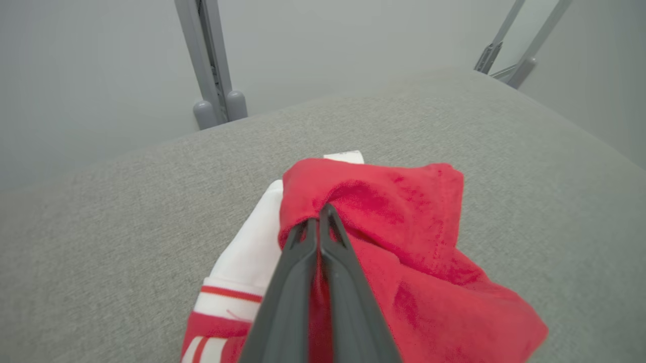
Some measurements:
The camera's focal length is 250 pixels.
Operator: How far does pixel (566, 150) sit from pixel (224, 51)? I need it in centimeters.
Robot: Best guess: 56.8 centimeters.
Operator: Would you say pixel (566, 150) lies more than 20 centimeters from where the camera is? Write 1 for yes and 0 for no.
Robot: 1
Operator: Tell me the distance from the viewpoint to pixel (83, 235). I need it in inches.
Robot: Roughly 6.9 inches from the viewpoint.
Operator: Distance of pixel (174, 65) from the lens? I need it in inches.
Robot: Looks like 16.9 inches.
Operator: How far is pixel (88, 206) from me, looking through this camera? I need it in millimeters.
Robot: The depth is 192 millimeters.
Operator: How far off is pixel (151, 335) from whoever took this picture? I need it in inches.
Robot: 5.4 inches.
